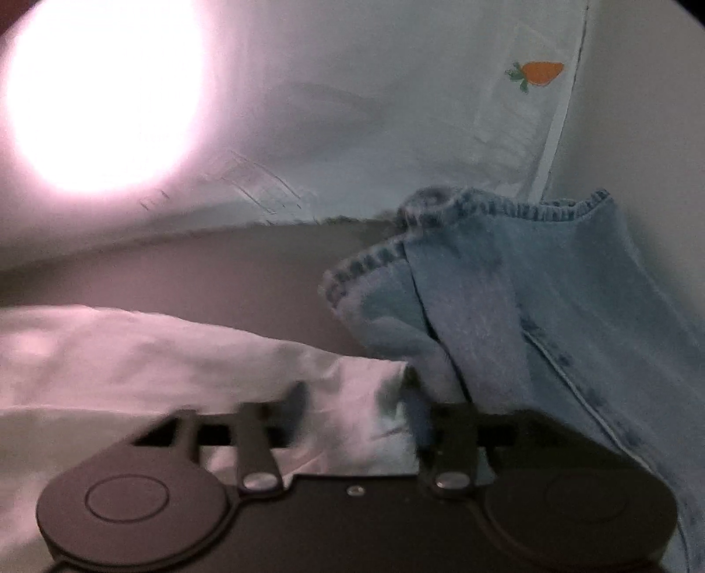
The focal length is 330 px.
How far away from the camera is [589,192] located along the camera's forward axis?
329 millimetres

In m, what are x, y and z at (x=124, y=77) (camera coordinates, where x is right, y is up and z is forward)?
(-0.205, 0.197, 0.176)

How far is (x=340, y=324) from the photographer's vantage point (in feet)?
0.757

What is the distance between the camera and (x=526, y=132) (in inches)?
12.47

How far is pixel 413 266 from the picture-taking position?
193mm

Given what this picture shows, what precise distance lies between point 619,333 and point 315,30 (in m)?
0.329

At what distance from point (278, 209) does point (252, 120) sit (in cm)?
10.1

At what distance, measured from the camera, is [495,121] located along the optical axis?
30.4 centimetres

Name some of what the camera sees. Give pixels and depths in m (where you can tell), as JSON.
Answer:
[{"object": "white garment", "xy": [247, 370]}, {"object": "pale carrot-print sheet", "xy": [397, 110], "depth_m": 0.282}, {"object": "blue jeans", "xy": [551, 318], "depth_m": 0.165}]

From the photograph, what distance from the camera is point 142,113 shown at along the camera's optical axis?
0.682 feet

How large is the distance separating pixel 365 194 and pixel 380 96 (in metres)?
0.108

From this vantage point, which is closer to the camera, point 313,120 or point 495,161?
point 313,120

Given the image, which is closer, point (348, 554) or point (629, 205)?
point (348, 554)

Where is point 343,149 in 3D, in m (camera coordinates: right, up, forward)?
(-0.019, 0.155, 0.301)

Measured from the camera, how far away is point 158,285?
24.1cm

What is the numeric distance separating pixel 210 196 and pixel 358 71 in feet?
0.621

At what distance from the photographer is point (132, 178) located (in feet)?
0.813

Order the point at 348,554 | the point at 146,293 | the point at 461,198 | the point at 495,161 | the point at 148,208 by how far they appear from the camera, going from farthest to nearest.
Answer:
the point at 495,161
the point at 148,208
the point at 146,293
the point at 461,198
the point at 348,554
